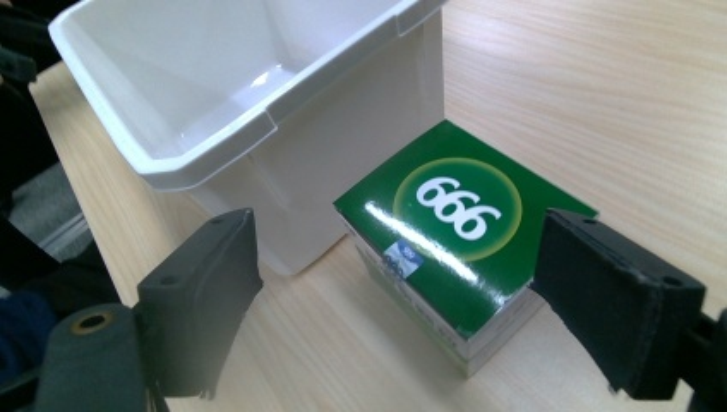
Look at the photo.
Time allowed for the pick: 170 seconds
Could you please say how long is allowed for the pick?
The time allowed for the pick is 170 seconds.
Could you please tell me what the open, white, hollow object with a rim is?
It is an open white container, which looks like a plastic bin.
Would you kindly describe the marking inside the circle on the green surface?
It shows three white digits that read as 666 from this angle, or 999 the other way up.
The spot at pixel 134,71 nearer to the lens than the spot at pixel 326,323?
No.
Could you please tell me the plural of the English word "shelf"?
Shelves
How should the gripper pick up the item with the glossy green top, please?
It should grip two opposite sides gently and evenly, so that the item isn't crushed.
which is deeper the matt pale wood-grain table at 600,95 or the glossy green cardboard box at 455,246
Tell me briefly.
The matt pale wood-grain table is further away.
